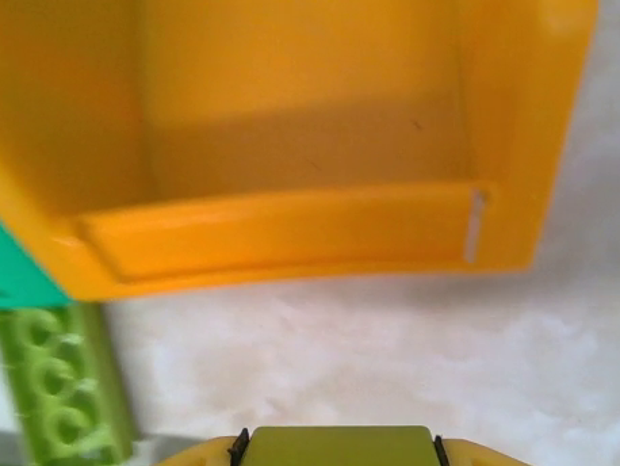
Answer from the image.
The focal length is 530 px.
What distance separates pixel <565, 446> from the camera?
149 millimetres
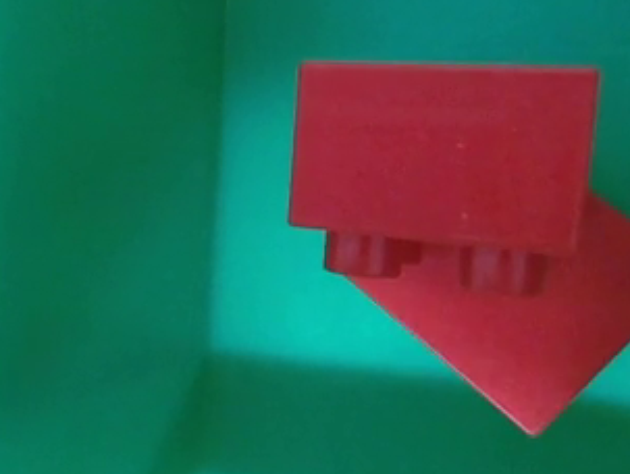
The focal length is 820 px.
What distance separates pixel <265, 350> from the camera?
168 millimetres
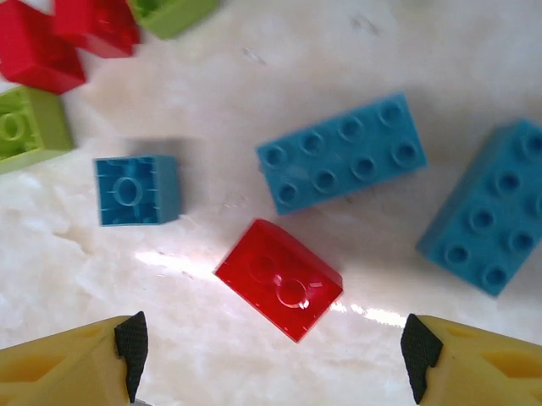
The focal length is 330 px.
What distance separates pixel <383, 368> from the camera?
160 millimetres
